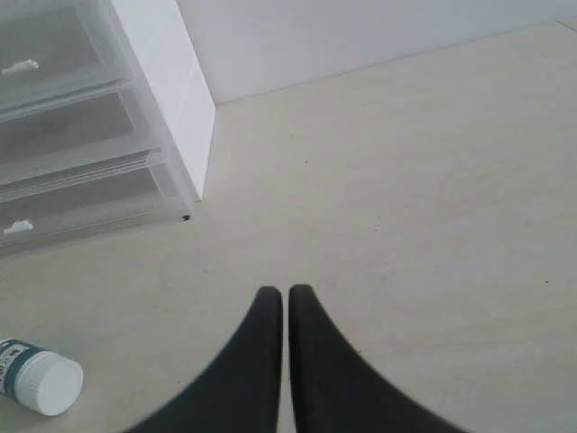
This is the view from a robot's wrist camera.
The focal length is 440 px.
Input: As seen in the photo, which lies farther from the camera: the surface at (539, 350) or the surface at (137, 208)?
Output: the surface at (137, 208)
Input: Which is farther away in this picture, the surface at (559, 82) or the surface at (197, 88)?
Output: the surface at (197, 88)
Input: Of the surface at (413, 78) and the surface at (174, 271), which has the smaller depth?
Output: the surface at (174, 271)
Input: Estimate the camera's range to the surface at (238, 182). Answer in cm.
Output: about 49.9cm
